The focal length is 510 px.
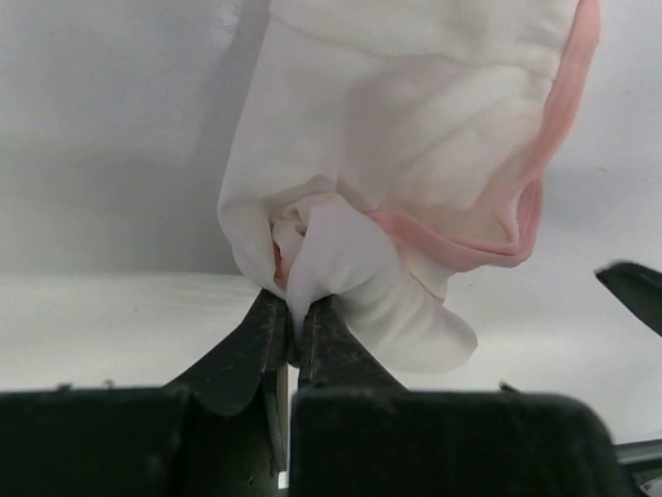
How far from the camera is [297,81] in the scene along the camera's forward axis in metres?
0.118

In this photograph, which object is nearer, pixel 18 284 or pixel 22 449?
pixel 22 449

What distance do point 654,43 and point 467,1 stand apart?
0.233ft

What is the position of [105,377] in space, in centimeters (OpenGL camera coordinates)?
(-7.5, -4.3, -16.5)

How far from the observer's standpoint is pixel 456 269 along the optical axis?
0.539 ft

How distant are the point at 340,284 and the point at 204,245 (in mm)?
40

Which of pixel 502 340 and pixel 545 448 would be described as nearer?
pixel 545 448

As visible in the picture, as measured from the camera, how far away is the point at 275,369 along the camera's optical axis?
0.085 m

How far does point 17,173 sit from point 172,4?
5.2 centimetres

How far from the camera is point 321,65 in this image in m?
0.117

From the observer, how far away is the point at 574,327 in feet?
0.858

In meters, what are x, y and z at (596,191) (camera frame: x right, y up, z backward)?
(0.100, 0.021, -0.190)

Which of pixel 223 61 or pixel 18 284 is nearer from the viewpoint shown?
pixel 223 61

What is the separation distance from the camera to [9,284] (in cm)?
12.9

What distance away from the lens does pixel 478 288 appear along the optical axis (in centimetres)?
20.6

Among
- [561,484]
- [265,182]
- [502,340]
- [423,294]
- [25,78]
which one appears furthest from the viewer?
[502,340]

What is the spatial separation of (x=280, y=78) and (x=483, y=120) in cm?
6.2

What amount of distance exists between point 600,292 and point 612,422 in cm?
21.3

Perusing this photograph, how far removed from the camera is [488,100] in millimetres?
140

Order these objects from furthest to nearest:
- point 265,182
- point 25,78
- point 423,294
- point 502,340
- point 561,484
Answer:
1. point 502,340
2. point 423,294
3. point 265,182
4. point 25,78
5. point 561,484

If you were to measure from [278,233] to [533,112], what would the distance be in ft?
0.273

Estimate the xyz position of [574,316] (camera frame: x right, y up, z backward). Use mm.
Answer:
(122, -34, -254)

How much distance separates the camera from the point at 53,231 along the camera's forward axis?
123 mm
